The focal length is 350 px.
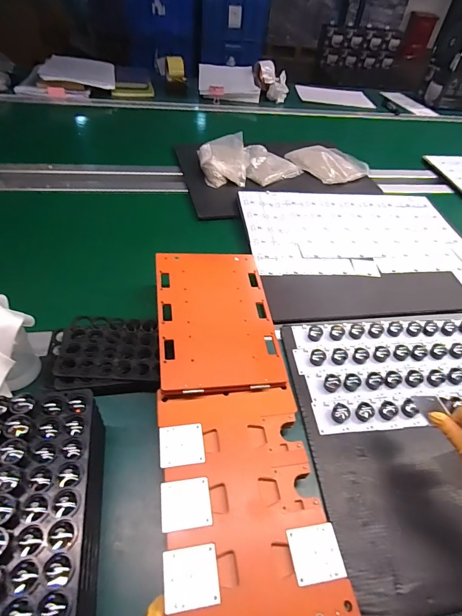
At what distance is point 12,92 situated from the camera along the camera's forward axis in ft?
3.654

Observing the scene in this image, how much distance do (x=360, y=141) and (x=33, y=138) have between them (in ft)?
3.864

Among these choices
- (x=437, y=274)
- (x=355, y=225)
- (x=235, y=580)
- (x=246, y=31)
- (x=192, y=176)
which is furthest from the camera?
(x=246, y=31)

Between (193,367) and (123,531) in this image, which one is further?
(193,367)

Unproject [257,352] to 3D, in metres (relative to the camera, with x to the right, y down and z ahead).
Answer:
(0.035, 0.059, 0.469)

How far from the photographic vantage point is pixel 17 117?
1134 mm

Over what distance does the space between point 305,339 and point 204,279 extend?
182 millimetres

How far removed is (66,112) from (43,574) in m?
1.287

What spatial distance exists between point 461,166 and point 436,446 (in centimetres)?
90.6

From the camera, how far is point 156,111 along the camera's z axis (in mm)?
1222

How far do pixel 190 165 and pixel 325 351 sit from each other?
0.604 metres

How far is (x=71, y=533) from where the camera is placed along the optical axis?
0.291 m

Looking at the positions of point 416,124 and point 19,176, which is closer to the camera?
point 19,176

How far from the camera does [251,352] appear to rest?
0.468 metres

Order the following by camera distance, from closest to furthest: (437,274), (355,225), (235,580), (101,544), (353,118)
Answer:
(235,580) → (101,544) → (437,274) → (355,225) → (353,118)

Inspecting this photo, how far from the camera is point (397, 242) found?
2.356 ft

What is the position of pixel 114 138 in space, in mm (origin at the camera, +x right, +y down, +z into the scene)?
(-407, -589, 1230)

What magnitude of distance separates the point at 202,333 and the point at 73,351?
17.2 centimetres

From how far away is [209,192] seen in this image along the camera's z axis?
0.810m

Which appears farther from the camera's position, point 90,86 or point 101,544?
point 90,86

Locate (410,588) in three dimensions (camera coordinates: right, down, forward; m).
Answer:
(0.178, 0.278, 0.350)

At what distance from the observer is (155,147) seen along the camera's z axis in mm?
1295

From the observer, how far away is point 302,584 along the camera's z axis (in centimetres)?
32.2
